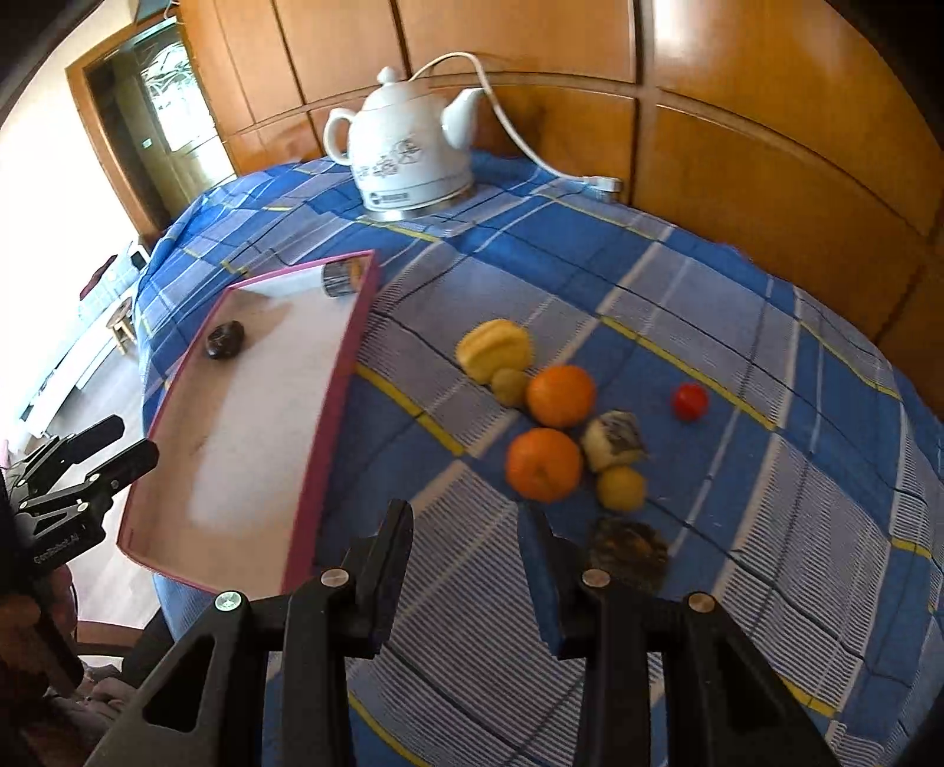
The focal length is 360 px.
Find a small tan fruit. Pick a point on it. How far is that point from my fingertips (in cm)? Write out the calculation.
Where the fingertips would meet: at (467, 511), depth ≈ 12.9 cm
Small tan fruit: at (509, 384), depth ≈ 22.6 cm
Ahead = object depth - fingertip depth = 22.6 - 12.9 = 9.7 cm
Right of the fingertips ≈ 2.7 cm
Down from the fingertips ≈ -5.3 cm
Total distance = √(ahead² + right² + down²) = √(9.7² + 2.7² + (-5.3)²) = 11.4 cm
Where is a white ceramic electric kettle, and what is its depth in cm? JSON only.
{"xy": [407, 139], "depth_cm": 31.3}
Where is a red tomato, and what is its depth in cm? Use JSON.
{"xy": [690, 400], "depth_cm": 20.4}
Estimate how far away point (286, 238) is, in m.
0.419
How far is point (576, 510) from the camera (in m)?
0.194
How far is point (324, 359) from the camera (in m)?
0.274
